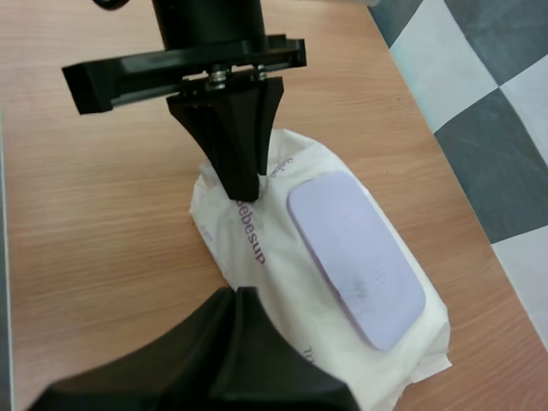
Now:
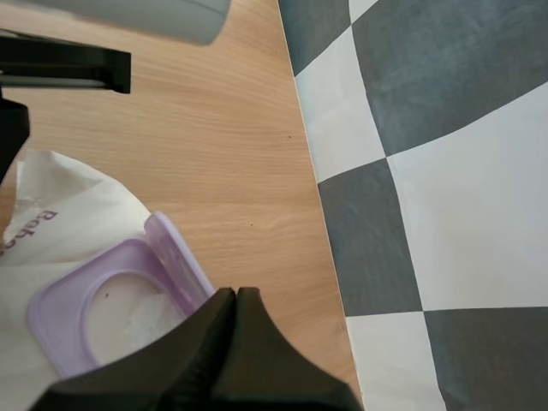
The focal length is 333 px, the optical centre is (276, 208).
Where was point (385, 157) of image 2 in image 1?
[498, 87]
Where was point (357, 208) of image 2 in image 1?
[479, 142]
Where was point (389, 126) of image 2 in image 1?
[495, 57]
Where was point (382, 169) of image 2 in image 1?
[497, 99]
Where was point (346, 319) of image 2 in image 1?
[492, 246]
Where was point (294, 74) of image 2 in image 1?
[389, 47]
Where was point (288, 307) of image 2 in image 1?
[435, 236]
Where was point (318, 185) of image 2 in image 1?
[435, 134]
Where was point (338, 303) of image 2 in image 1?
[481, 232]
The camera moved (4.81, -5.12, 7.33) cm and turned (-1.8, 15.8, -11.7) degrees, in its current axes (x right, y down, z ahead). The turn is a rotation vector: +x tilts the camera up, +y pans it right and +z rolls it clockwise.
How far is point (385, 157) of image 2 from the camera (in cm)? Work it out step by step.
Same point in image 1: (498, 87)
Lens distortion: small
With the camera's turn undone = (498, 87) rotated by (1.8, -15.8, 11.7) degrees = (403, 125)
Disparity in y = 125 - 157 = -32 px
Pixels from centre = 125 - 208 = -83 px
Depth = (focal length * move down - pixels from centre * move ahead) / disparity = (333 * (-5.12) - (-83) * 7.33) / (-32) = (-1704.96 - (-608.39)) / (-32) = -1096.57 / (-32) = 34.3 cm
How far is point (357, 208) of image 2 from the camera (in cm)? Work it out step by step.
Same point in image 1: (479, 142)
Lens distortion: small
With the camera's turn undone = (479, 142) rotated by (1.8, -15.8, 11.7) degrees = (379, 169)
Disparity in y = 169 - 208 = -39 px
Pixels from centre = 169 - 208 = -39 px
Depth = (focal length * move down - pixels from centre * move ahead) / disparity = (333 * (-5.12) - (-39) * 7.33) / (-39) = (-1704.96 - (-285.87)) / (-39) = -1419.09 / (-39) = 36.4 cm
